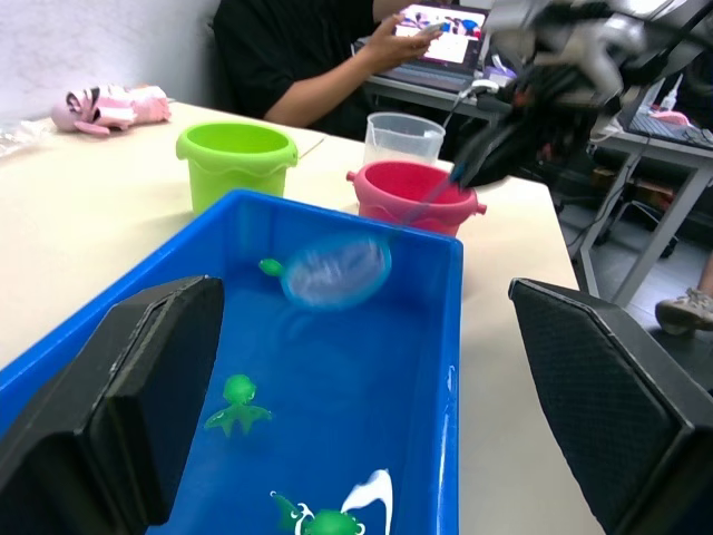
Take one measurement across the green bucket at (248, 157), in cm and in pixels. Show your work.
Actual size ≈ 10.2 cm
Edge pixels: (190, 170), (296, 148)
Apparent size = √((296 - 190)² + (170 - 148)²) = 108 px
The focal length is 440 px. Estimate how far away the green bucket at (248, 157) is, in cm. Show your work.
Depth = focal length × actual size / apparent size = 440 × 10.2 / 108 = 41.6 cm
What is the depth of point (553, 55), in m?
0.28
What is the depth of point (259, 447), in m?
0.24
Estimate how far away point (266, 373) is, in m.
0.28
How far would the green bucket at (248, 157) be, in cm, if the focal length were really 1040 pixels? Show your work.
Depth = focal length × actual size / apparent size = 1040 × 10.2 / 108 = 98.2 cm
